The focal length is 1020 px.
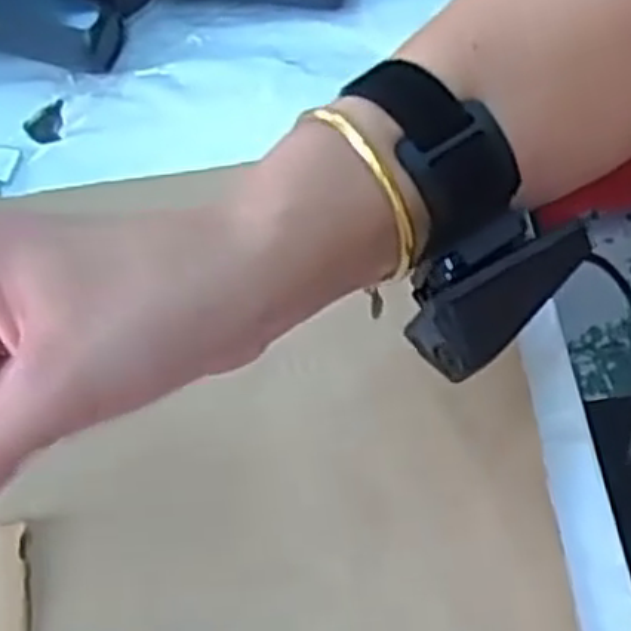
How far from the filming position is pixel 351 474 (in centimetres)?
40.0

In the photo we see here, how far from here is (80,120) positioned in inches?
20.57

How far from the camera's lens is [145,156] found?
50.2 cm

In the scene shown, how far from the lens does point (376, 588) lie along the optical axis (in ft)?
1.266

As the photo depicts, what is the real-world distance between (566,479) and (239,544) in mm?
131

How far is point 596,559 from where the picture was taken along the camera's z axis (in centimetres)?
38.2

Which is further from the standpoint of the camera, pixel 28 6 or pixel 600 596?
pixel 28 6

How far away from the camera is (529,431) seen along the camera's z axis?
40.7cm

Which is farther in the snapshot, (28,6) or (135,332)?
(28,6)

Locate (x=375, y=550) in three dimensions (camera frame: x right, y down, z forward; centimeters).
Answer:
(2.3, 9.0, 39.1)

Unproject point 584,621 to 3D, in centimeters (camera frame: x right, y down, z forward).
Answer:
(10.0, 11.3, 37.2)

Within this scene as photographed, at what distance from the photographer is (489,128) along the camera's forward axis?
32.6cm

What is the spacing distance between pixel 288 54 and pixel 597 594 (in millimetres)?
306

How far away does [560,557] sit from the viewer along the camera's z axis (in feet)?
1.254

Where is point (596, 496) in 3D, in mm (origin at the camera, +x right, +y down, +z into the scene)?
(111, 71, 395)

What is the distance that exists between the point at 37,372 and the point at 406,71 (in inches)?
5.90

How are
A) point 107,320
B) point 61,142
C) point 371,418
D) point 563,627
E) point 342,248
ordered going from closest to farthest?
1. point 107,320
2. point 342,248
3. point 563,627
4. point 371,418
5. point 61,142

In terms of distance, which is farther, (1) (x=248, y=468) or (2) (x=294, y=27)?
(2) (x=294, y=27)

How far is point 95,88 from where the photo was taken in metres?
0.530

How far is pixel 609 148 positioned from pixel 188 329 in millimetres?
167

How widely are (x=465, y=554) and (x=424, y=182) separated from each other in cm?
14.9

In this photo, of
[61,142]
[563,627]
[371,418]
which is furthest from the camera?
[61,142]

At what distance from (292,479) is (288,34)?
246mm
